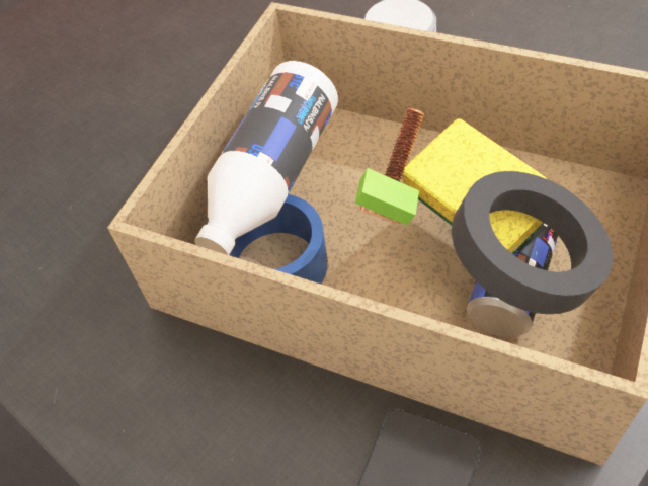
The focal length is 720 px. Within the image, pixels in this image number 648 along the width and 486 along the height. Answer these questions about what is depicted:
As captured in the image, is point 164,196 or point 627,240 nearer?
point 164,196

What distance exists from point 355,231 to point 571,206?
0.210 meters

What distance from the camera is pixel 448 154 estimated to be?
1.988 ft

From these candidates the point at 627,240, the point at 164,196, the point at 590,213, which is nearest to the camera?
the point at 590,213

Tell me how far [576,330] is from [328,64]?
1.171ft

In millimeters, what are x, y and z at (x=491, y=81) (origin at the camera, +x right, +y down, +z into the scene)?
(157, -151, 670)

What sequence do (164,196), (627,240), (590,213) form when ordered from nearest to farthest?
(590,213), (164,196), (627,240)

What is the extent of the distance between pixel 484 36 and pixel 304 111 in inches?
12.56

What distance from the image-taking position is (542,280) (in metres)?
0.486

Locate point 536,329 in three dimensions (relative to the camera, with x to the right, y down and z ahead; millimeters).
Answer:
(178, 73, 603)

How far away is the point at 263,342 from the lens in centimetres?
61.1

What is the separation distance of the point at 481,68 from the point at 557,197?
17.7 centimetres

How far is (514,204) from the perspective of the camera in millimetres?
553

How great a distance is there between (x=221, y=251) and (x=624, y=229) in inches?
14.42

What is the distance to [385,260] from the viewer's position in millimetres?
658

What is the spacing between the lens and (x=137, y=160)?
767 mm

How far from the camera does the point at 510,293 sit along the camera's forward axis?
49.0 centimetres

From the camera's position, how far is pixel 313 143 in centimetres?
64.1

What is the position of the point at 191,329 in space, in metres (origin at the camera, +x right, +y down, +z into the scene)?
(-0.118, 0.077, 0.636)

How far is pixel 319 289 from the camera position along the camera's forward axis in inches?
19.94

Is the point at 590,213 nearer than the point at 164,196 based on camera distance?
Yes

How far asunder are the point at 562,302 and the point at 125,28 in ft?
2.191
